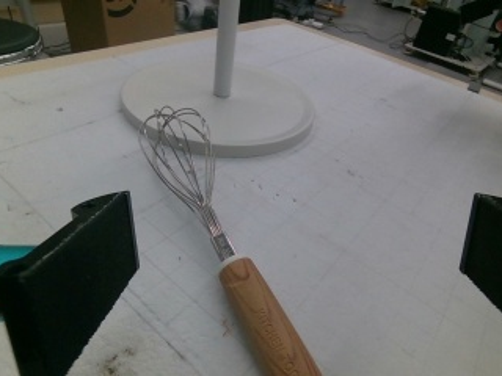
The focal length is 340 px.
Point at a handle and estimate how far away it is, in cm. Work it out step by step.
Location: (283, 354)
Edges: (248, 334), (284, 312)
Size in pixels = sqrt((284 - 248)^2 + (334 - 312)^2) = 42 px
Real size ≈ 2.2 cm
Depth = focal length * real size / size in pixels = 340 * 2.2 / 42 = 17.8 cm
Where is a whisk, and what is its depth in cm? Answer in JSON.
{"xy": [168, 137], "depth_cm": 30.5}
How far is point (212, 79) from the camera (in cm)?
40.8
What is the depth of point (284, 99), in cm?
39.9
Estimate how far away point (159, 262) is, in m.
0.212
